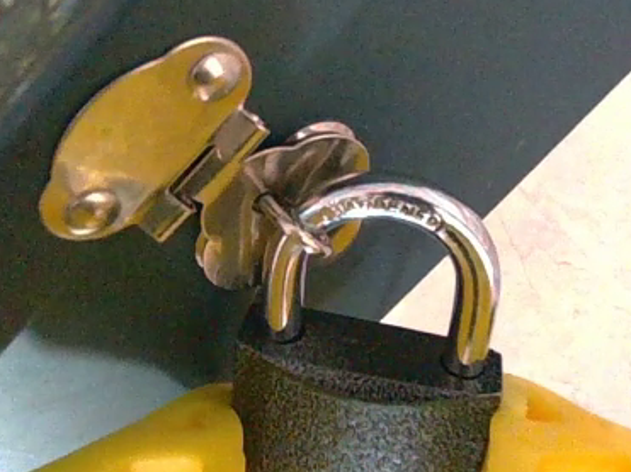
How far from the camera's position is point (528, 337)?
16.84 inches

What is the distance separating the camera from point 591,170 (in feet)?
1.236

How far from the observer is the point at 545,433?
0.076 meters

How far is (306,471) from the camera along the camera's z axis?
0.077m

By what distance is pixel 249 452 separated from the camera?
0.080 metres

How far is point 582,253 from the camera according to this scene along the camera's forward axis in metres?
0.412

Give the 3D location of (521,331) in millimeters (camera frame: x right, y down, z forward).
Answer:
(131, 60, 423)

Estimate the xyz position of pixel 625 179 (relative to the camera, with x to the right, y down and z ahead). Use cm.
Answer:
(19.0, -3.5, 39.6)

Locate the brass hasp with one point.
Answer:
(155, 140)

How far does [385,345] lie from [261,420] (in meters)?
0.017

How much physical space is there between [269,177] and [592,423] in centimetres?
4.7

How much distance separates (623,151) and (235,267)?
1.177 feet

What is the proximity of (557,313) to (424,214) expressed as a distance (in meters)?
0.386

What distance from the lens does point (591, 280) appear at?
0.431 meters

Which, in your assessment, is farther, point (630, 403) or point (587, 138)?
point (630, 403)

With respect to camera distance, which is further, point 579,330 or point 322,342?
point 579,330

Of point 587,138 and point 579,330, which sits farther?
point 579,330

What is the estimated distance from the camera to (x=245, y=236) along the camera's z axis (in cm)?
8.3

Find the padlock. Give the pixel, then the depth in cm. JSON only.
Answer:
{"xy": [368, 416], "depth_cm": 7.5}
